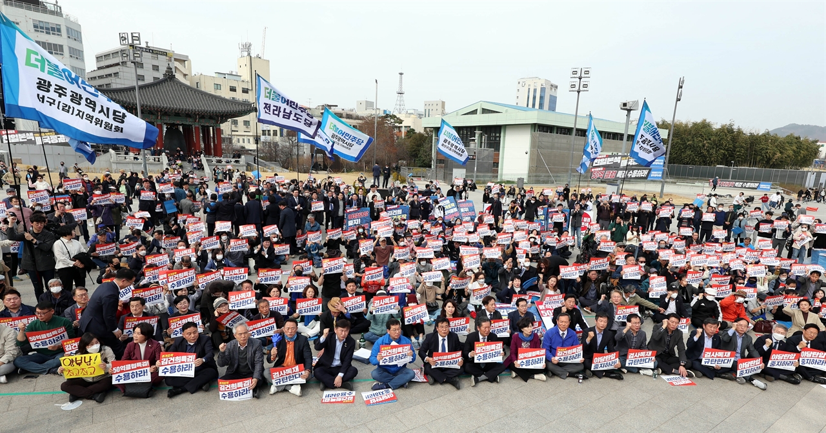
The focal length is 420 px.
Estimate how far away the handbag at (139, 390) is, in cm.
573.8
